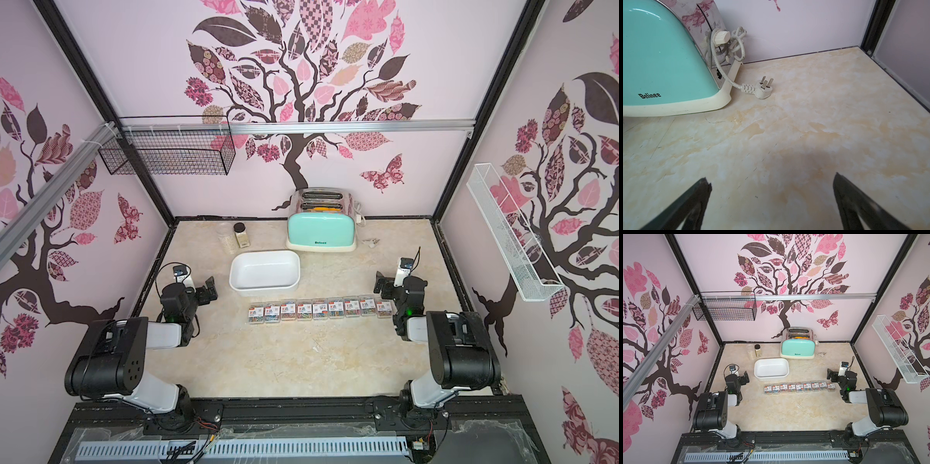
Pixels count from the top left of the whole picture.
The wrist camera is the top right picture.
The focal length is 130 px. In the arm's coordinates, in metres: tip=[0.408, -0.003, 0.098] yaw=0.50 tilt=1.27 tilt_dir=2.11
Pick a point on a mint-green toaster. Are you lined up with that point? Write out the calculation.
Mint-green toaster: pixel (651, 59)
Where the gripper would land if lowered vertically: (781, 211)
Gap right in the image ≈ -0.188 m
Gap up in the image ≈ 0.163 m
Image right, in the arm's axes = (cos(yaw), sin(yaw)) = (cos(0.50), sin(0.50)) = (0.878, 0.479)
Image up, in the arm's axes = (-sin(yaw), cos(yaw)) = (-0.479, 0.878)
Move = gap right × image right + gap up × image up = -0.188 × (0.878, 0.479) + 0.163 × (-0.479, 0.878) = (-0.243, 0.053) m
Goal = tip + move = (0.408, -0.003) + (-0.243, 0.053) = (0.165, 0.050) m
Distance to move = √((-0.243)² + 0.053²) = 0.249 m
Lined up (within 0.02 m)? 0.249 ≥ 0.02, so no
